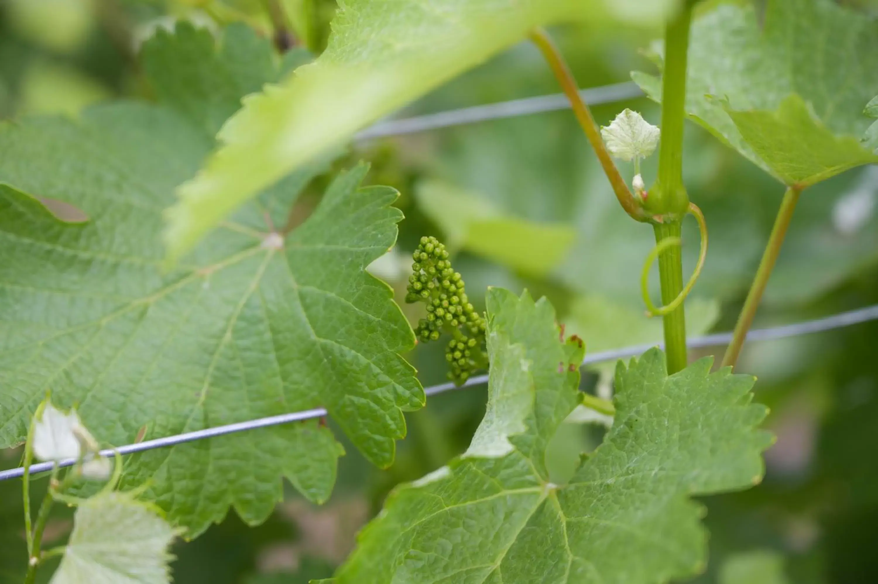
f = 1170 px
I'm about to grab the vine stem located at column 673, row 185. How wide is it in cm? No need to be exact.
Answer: 1
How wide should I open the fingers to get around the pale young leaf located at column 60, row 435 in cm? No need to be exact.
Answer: 2
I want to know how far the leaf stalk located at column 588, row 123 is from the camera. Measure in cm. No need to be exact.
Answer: 40
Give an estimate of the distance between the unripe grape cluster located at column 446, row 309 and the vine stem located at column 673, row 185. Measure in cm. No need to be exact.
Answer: 9
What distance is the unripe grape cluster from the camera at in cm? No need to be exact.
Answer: 41
